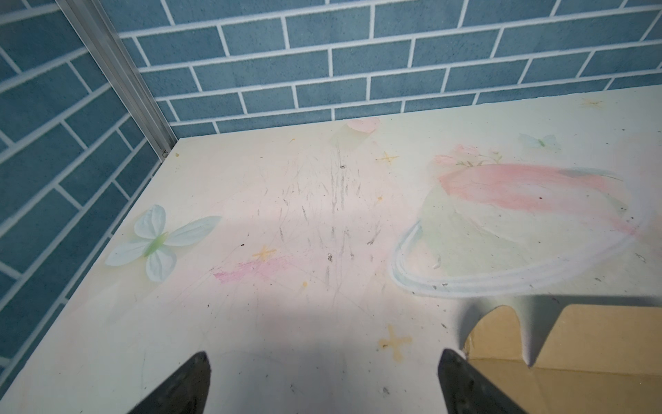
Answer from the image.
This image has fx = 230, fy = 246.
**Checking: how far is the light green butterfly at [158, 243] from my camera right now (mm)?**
258 mm

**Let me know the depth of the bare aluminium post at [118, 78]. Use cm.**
36.3 cm

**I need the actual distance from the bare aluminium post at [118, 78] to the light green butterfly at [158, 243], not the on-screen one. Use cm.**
29.0 cm

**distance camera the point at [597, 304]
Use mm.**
174 mm

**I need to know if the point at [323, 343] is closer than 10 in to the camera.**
Yes

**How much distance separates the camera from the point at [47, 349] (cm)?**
19.5 cm

